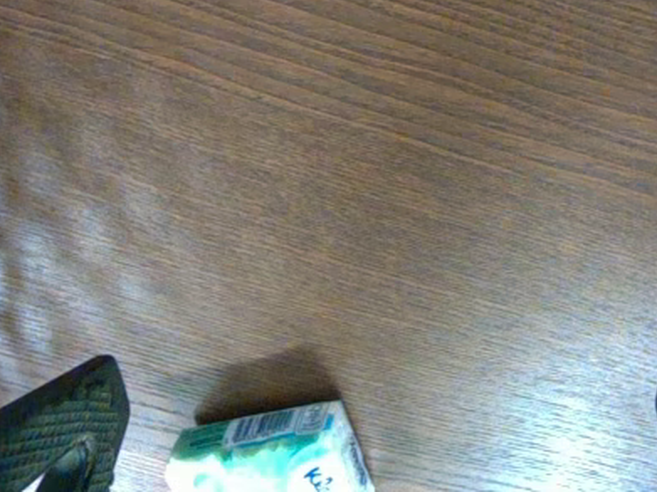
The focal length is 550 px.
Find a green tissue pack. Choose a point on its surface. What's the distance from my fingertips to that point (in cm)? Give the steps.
Where the fingertips would meet: at (390, 383), depth ≈ 9.5 cm
Green tissue pack: at (284, 450), depth ≈ 21.1 cm
Forward = object depth − fingertip depth = 21.1 − 9.5 = 11.6 cm
Right of the fingertips ≈ -4.2 cm
Down from the fingertips ≈ 6.8 cm
Total distance = √(forward² + right² + down²) = √(11.6² + (-4.2)² + 6.8²) = 14.1 cm
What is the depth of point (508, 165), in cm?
19.6
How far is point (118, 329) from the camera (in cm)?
23.3
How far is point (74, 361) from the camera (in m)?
0.240
